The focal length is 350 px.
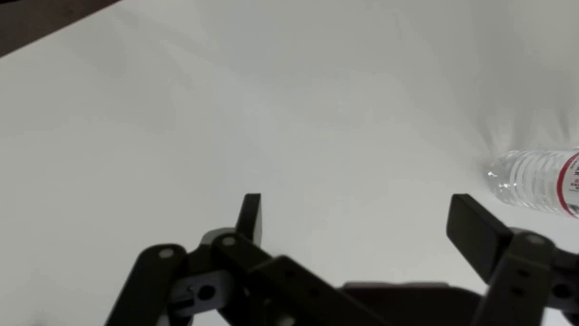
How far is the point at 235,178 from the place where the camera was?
37.3 cm

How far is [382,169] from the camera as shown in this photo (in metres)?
0.39

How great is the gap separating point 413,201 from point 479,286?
0.13 m

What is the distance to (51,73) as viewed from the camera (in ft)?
1.13

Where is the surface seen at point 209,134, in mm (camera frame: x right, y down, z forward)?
(-84, -30, 368)

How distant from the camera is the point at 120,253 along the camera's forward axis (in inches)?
14.22

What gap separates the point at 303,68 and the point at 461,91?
0.609 feet

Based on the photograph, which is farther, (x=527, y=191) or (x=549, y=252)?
(x=527, y=191)

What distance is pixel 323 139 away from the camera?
1.258 ft

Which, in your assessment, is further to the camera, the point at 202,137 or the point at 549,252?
the point at 202,137

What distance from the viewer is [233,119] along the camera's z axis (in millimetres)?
370

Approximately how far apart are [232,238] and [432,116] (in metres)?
0.35

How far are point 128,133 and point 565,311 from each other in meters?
0.36

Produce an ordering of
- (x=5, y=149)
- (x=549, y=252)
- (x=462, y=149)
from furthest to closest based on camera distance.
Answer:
(x=462, y=149) → (x=5, y=149) → (x=549, y=252)

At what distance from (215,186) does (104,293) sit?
158mm

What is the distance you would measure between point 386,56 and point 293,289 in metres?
0.35

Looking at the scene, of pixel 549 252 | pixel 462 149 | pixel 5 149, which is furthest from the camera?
pixel 462 149

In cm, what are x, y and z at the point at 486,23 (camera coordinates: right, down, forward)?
(22.6, -16.0, 40.2)

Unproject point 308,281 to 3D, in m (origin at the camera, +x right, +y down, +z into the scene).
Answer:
(0.005, 0.030, 0.088)

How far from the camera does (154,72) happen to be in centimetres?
35.8

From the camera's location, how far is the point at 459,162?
40.5 centimetres

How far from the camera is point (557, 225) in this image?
0.42 metres

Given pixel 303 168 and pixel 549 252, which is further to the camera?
pixel 303 168
